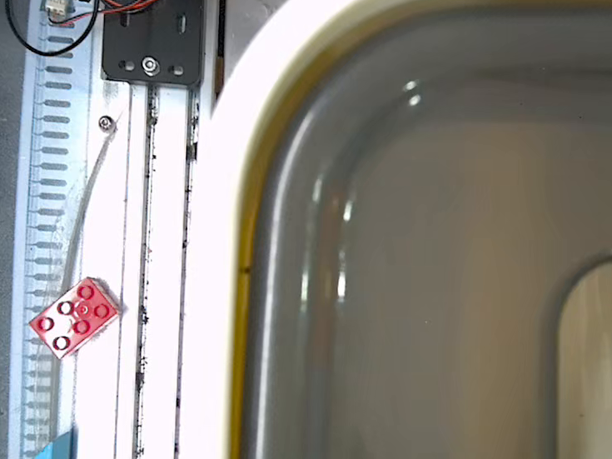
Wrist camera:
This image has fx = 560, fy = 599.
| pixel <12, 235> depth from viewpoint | 42.9 centimetres. |
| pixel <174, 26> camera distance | 44.9 centimetres. |
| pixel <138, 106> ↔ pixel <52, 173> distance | 7.7 centimetres. |
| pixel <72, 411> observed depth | 41.8 centimetres. |
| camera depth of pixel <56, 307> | 40.1 centimetres. |
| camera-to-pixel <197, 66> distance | 44.7 centimetres. |
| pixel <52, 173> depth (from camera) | 43.6 centimetres. |
